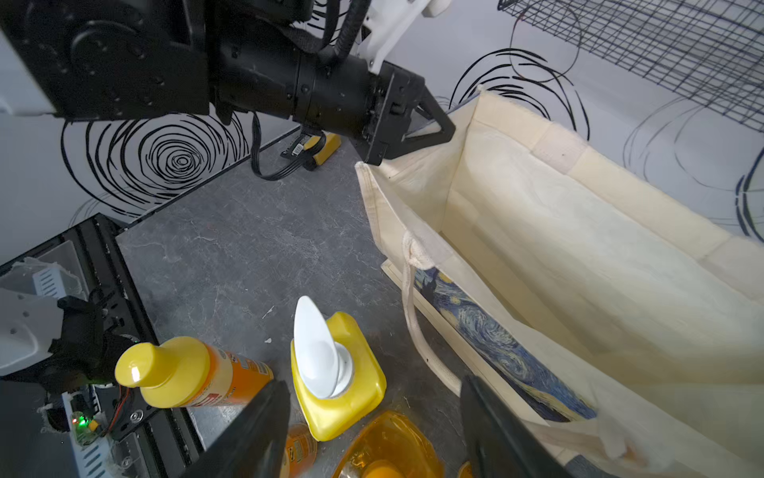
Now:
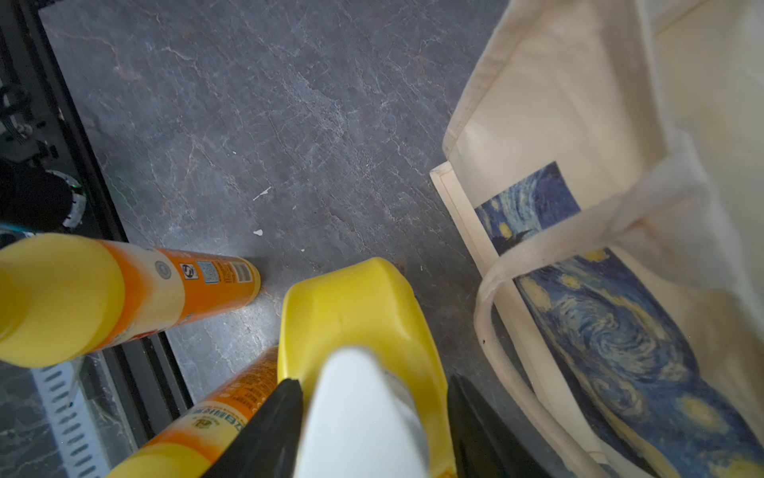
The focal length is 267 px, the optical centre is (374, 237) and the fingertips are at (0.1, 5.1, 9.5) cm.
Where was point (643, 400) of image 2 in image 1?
[522, 360]
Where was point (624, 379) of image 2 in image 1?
[509, 350]
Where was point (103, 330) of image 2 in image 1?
[197, 388]
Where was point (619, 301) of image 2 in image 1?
[474, 301]
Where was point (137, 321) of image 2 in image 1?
[211, 385]
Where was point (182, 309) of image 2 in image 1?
[230, 383]
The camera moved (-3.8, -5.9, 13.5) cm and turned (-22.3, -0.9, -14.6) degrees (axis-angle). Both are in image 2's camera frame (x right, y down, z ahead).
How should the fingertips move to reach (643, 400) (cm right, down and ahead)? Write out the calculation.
Same point in image 1: (522, 360)
Lens distortion: small
With the camera's turn undone = (522, 360) rotated by (22.3, 0.9, 14.6) degrees = (491, 279)
Disparity in x = 491 - 643 = -152 px
Pixels from centre = 491 - 374 = 117 px
Depth = (focal length · move right - pixels from centre · move ahead) / disparity = (267 · (-3.8) - 117 · 13.5) / (-152) = (-1014.6 - 1579.5) / (-152) = -2594.1 / (-152) = 17.1 cm
Right of the camera ≈ 17.3 cm
Down from the camera ≈ 9.8 cm
From the fingertips = (right, down, depth) - fingertips = (17.3, 9.8, 17.1) - (0.1, 5.1, 9.5) = (17.2, 4.7, 7.6) cm
Is that point where the fingertips would close? no
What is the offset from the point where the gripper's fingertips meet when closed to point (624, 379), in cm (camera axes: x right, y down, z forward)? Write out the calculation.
Same point in image 1: (509, 350)
Lens distortion: small
With the camera's turn undone = (509, 350) rotated by (22.3, 0.9, 14.6) degrees = (483, 269)
Disparity in x = 483 - 624 = -141 px
Pixels from centre = 483 - 374 = 109 px
Depth = (focal length · move right - pixels from centre · move ahead) / disparity = (267 · (-3.8) - 109 · 13.5) / (-141) = (-1014.6 - 1471.5) / (-141) = -2486.1 / (-141) = 17.6 cm
Right of the camera ≈ 16.6 cm
Down from the camera ≈ 8.7 cm
From the fingertips = (right, down, depth) - fingertips = (16.6, 8.7, 17.6) - (0.1, 5.1, 9.5) = (16.5, 3.6, 8.1) cm
Is that point where the fingertips would close? no
